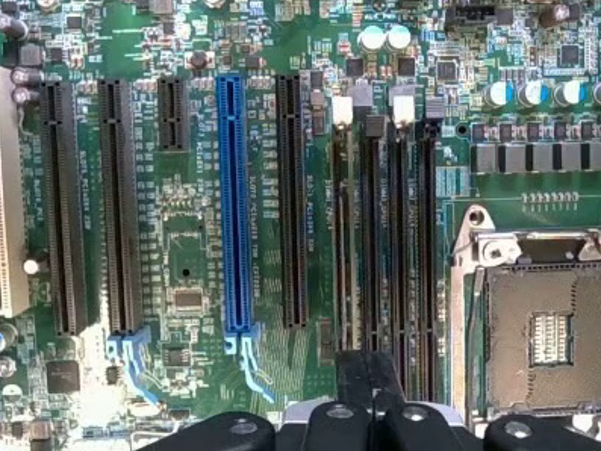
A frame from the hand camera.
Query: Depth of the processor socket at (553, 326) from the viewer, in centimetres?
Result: 22.4 centimetres
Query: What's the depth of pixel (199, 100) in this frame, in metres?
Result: 0.216 metres
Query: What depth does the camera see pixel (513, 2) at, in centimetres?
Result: 21.2 centimetres
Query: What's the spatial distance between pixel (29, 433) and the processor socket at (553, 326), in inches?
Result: 8.0 inches
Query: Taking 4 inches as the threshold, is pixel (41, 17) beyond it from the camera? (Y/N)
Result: Y
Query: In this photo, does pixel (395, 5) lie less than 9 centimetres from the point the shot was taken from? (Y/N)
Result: N
